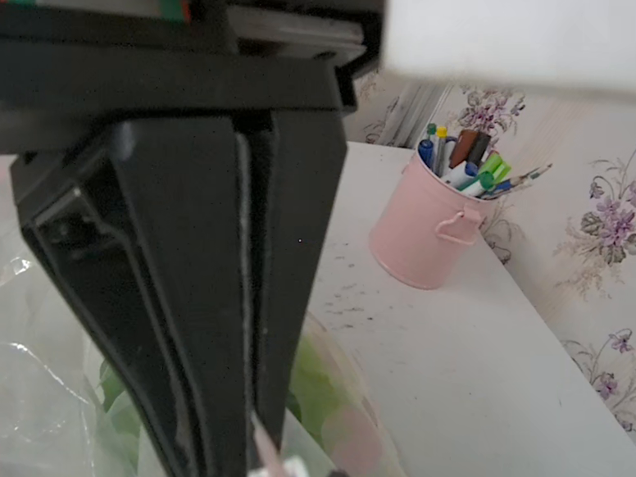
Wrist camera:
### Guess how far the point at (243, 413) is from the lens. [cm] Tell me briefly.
Around 11.1 cm.

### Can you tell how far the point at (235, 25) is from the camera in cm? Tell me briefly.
9.7 cm, roughly.

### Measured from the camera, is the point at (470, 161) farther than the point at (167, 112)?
yes

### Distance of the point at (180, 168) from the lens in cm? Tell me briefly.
The camera is 9.4 cm from the point at (180, 168).

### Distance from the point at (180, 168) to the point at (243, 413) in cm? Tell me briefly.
Roughly 4.7 cm in a straight line.

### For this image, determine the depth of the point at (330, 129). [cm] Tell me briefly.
Depth: 10.7 cm.

